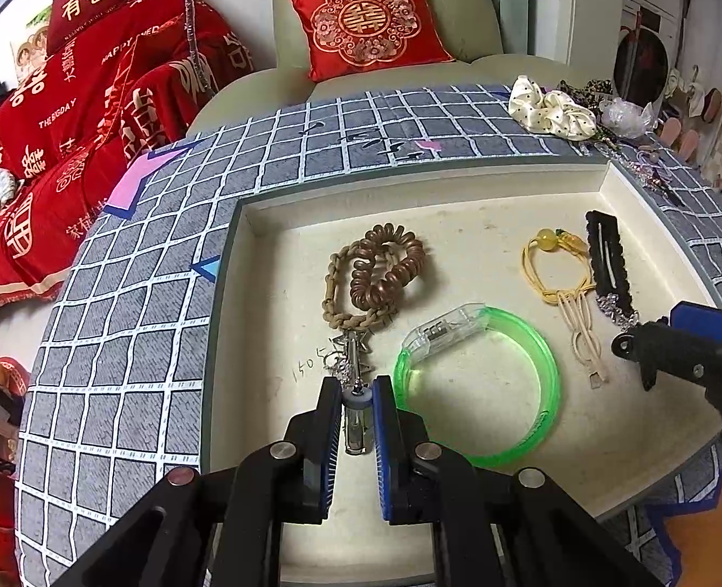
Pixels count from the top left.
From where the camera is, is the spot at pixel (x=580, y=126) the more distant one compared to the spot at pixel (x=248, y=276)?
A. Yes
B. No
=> A. Yes
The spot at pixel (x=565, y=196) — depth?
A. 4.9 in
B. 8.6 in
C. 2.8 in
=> B. 8.6 in
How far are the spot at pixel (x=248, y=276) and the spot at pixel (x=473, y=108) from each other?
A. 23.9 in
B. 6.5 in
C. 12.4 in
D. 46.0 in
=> C. 12.4 in
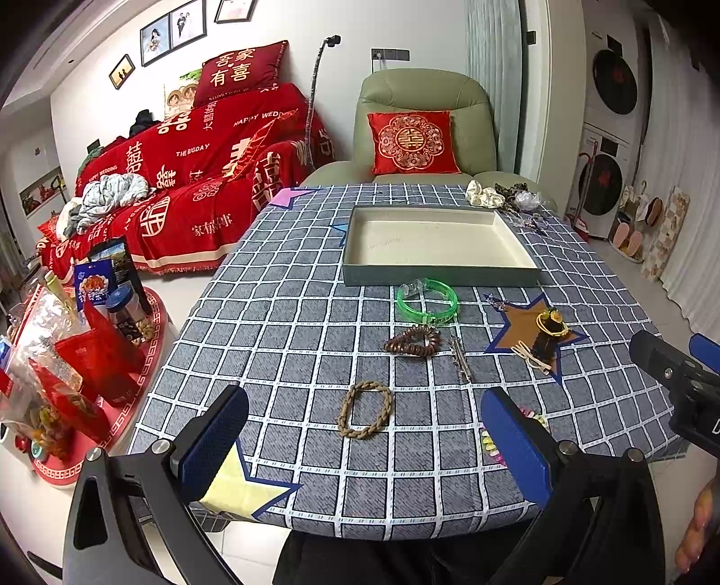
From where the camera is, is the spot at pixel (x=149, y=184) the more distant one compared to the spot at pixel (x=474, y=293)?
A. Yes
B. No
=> A. Yes
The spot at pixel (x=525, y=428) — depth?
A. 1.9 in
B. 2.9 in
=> B. 2.9 in
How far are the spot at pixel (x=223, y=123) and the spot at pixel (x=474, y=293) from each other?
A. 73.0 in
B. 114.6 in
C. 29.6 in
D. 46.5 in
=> A. 73.0 in
